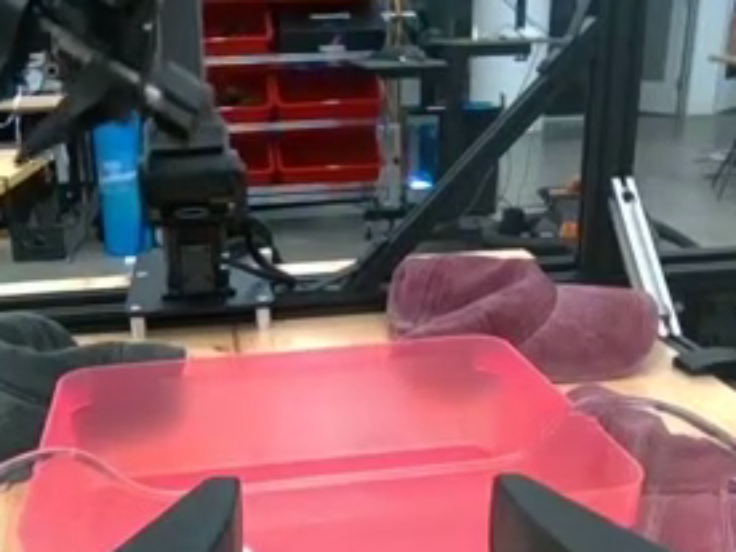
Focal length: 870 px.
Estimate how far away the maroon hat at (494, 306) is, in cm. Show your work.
Physical size: about 19.7 cm
Edges: (392, 278), (649, 349)
Size in the image = sqrt((649 - 392)^2 + (349 - 278)^2) = 267 px
Depth = focal length * physical size / size in the image = 870 * 19.7 / 267 = 64.2 cm
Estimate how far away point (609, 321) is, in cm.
63.1
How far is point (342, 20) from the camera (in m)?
3.707
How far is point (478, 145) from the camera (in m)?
0.738
